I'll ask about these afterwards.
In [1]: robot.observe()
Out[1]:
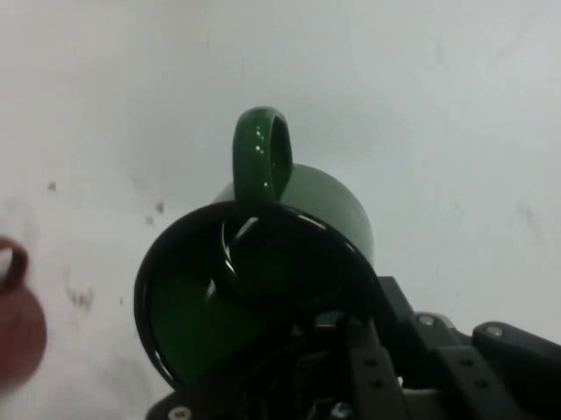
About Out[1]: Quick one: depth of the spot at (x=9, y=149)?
40.1 centimetres
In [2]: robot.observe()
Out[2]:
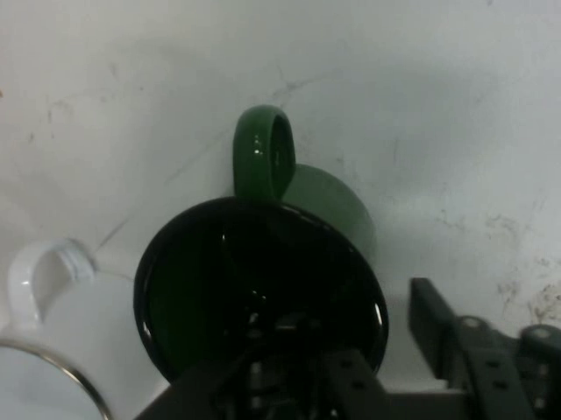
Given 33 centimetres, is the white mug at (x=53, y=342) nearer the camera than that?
yes
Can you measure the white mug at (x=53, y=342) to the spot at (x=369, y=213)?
15.6 centimetres
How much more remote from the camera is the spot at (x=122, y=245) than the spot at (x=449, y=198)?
4.3 centimetres
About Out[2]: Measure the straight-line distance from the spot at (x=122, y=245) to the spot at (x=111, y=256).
1.0 centimetres
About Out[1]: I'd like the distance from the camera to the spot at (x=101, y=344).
38.3 centimetres
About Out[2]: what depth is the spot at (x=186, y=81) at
25.3 centimetres
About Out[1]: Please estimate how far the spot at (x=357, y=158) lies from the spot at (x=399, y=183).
3.3 centimetres
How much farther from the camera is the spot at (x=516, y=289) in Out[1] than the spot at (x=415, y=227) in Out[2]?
9.2 centimetres
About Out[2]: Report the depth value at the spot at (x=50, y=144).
27.8 centimetres
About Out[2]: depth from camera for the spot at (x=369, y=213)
25.6 centimetres
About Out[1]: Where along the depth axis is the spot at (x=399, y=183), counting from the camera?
36.2 centimetres
